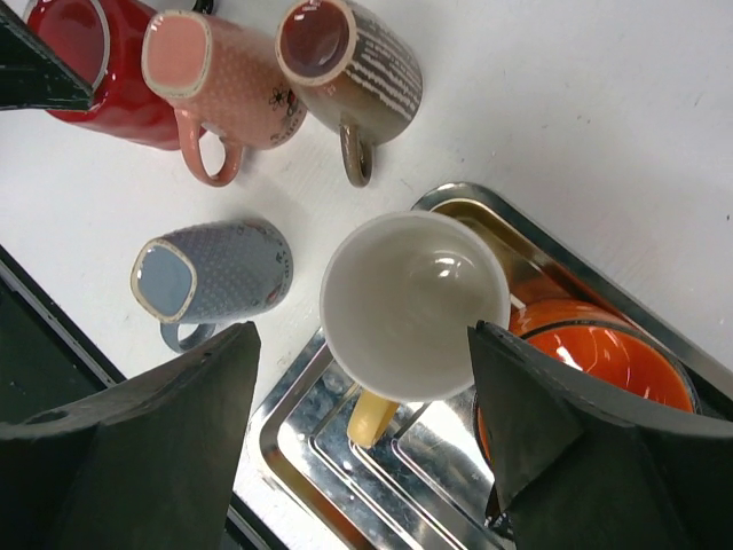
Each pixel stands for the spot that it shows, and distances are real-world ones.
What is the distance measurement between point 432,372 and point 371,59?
0.147m

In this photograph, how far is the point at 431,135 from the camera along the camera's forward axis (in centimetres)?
27.6

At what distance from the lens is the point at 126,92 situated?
253 mm

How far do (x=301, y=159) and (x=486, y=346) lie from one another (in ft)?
0.709

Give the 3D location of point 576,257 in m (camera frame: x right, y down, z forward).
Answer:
(0.120, -0.014, 0.257)

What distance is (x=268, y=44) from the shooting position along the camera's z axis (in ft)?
0.861

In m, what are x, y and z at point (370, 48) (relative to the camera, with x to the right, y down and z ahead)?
(0.001, -0.109, 0.208)

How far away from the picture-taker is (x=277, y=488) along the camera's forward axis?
335 millimetres

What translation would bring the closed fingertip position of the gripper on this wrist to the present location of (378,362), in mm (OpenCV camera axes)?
(6, 19, 49)

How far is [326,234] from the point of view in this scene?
303 mm

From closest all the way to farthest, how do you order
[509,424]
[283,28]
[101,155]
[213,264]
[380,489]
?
[509,424] → [283,28] → [213,264] → [380,489] → [101,155]

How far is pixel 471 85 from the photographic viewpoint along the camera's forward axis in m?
0.266

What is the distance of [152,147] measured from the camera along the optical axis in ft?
1.063

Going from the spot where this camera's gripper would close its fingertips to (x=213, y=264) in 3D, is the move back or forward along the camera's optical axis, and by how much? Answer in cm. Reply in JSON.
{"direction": "forward", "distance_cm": 9.6}

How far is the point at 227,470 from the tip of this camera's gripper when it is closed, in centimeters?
5.8

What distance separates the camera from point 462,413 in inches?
11.25

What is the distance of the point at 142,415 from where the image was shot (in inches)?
2.97

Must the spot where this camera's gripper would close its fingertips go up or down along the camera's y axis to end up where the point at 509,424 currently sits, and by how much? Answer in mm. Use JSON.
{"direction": "down", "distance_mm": 18}

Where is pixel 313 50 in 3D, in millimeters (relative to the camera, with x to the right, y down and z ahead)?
(-25, -106, 205)

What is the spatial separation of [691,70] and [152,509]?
0.977 ft

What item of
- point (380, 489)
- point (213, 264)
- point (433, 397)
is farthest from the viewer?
point (380, 489)

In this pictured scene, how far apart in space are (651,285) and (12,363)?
525 mm

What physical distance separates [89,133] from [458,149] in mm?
296

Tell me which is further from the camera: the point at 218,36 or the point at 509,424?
the point at 218,36

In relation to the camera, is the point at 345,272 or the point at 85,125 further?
the point at 85,125

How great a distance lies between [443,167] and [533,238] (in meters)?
0.069

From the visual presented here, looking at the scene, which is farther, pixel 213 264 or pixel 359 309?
pixel 213 264
